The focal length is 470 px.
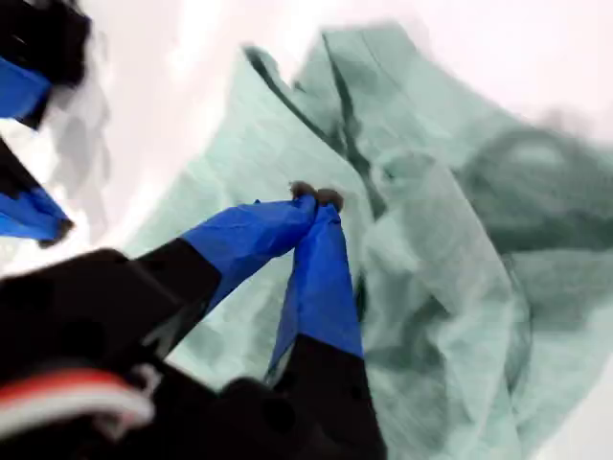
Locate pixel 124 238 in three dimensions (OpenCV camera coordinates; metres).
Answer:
(-0.128, 0.006, 0.340)

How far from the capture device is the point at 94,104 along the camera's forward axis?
39.9 cm

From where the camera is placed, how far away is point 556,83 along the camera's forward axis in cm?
20.4

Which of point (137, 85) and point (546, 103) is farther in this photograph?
point (137, 85)

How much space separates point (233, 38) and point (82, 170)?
0.544 ft

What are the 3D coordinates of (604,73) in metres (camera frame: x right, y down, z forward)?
(0.124, -0.065, 0.194)

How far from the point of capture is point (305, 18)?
0.288 m

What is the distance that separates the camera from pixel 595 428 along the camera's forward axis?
179 mm

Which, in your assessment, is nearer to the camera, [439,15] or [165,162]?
[439,15]

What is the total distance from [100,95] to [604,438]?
1.332 ft

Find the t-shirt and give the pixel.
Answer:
(450, 288)

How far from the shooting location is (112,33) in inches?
16.01

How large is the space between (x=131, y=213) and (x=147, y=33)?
0.151 m

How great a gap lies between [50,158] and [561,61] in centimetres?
38.9

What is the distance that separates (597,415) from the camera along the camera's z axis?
18.0 cm

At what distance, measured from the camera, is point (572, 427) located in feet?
0.603

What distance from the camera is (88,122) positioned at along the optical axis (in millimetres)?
397

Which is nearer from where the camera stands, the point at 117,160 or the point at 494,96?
the point at 494,96
